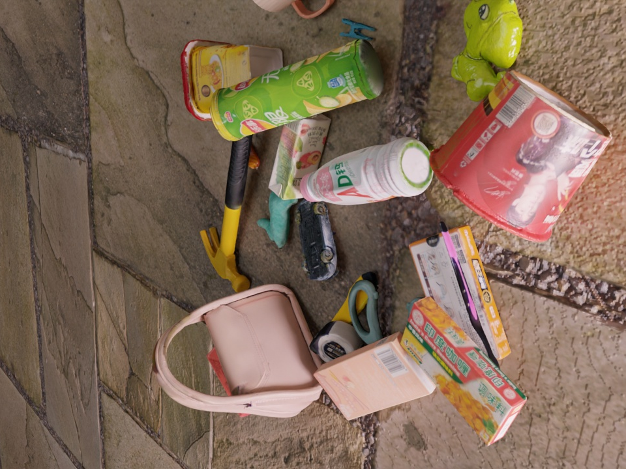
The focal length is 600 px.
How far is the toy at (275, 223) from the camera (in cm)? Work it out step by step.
Edges: (294, 199), (279, 248)
Physical size ≈ 7.9 cm
Size in the image = √((294 − 279)² + (248 − 199)²) = 51 px
Distance from the camera = focal length × physical size / size in the image = 600 × 7.9 / 51 = 92.9 cm
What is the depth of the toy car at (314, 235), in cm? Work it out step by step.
Edges: (309, 201), (322, 281)
Physical size ≈ 11.4 cm
Size in the image = √((322 − 309)² + (281 − 201)²) = 81 px
Distance from the camera = focal length × physical size / size in the image = 600 × 11.4 / 81 = 84.4 cm
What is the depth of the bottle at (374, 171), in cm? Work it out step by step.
Edges: (299, 184), (430, 163)
Physical size ≈ 16.6 cm
Size in the image = √((430 − 299)² + (184 − 163)²) = 133 px
Distance from the camera = focal length × physical size / size in the image = 600 × 16.6 / 133 = 74.9 cm
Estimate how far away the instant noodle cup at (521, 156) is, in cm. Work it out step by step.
Edges: (556, 92), (475, 213)
Physical size ≈ 13.4 cm
Size in the image = √((556 − 475)² + (213 − 92)²) = 146 px
Distance from the camera = focal length × physical size / size in the image = 600 × 13.4 / 146 = 55.1 cm
